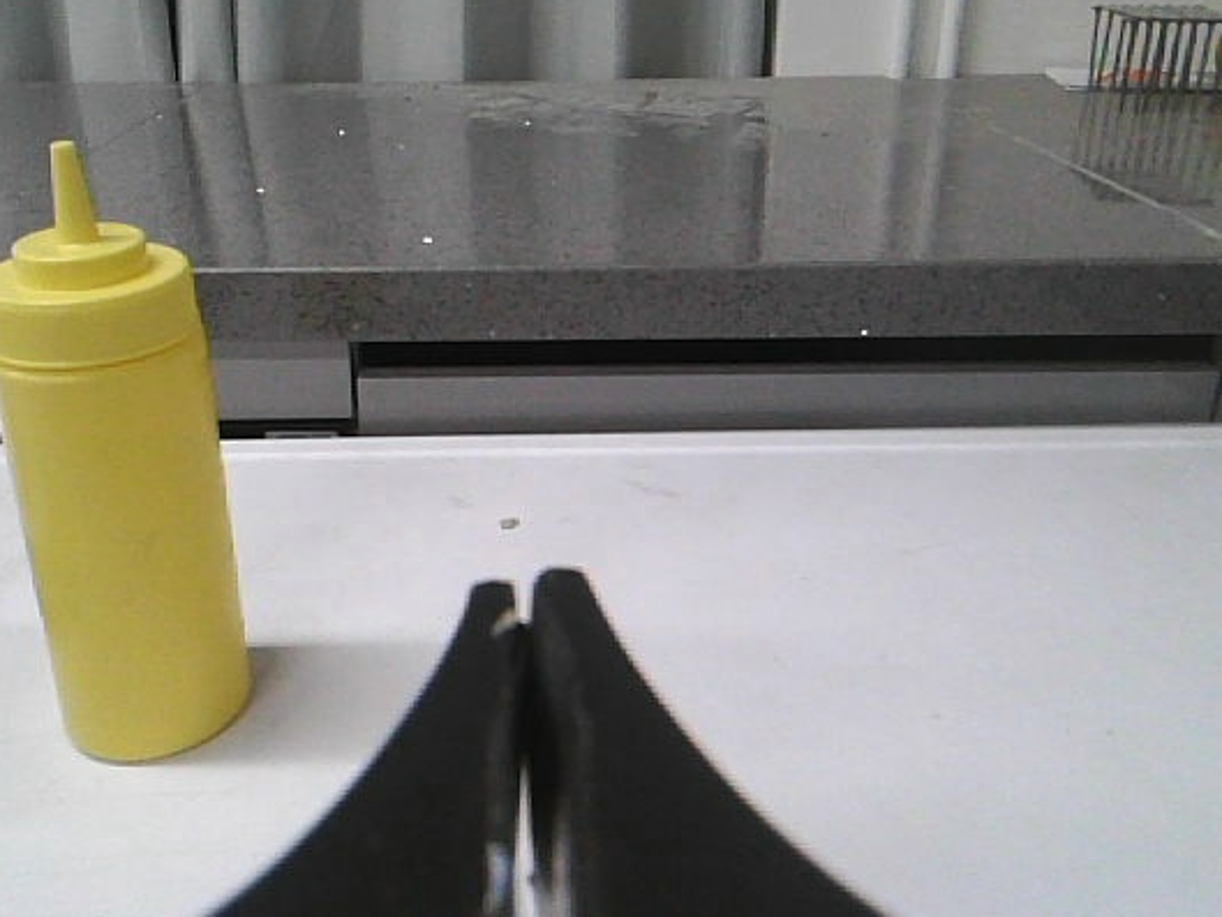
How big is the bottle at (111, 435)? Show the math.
Real span ~ 20.0 cm
Opposite edges: (54, 145), (175, 752)
Span in the image = sqrt((175 - 54)**2 + (752 - 145)**2) = 619 px
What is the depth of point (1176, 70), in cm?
103.1
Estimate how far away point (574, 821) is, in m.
0.074
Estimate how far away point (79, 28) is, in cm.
112.0
